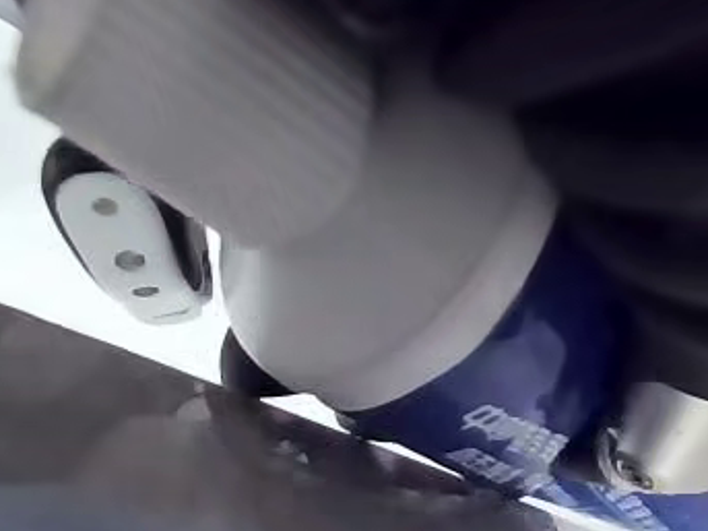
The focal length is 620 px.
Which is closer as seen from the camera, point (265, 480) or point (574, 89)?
point (574, 89)

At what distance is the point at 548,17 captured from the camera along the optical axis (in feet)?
0.170

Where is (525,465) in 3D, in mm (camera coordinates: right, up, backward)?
(29, -33, -98)

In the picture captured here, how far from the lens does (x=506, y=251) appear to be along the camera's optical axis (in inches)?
2.84

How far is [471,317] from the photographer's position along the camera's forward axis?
0.249 ft

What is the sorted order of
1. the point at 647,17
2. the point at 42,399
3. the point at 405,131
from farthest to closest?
the point at 42,399 > the point at 405,131 > the point at 647,17

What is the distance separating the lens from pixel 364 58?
65mm

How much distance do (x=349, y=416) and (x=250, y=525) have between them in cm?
2.1

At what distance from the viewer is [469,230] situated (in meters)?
0.071

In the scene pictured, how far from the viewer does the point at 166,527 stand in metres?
0.079

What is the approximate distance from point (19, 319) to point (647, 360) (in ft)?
0.322

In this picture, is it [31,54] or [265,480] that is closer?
[31,54]

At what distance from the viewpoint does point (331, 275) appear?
3.03 inches

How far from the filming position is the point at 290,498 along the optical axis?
0.314 ft

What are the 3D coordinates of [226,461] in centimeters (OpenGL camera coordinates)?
(-2.0, -3.0, -9.5)

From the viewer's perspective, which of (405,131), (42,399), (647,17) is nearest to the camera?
(647,17)

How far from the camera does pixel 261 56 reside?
6.2 cm

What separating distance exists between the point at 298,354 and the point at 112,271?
0.056m

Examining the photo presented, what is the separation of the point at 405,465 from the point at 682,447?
57 millimetres

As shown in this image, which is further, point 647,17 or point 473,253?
point 473,253

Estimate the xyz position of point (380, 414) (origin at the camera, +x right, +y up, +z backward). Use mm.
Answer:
(4, -22, -89)

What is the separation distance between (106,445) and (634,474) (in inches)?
3.20

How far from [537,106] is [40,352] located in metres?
0.079
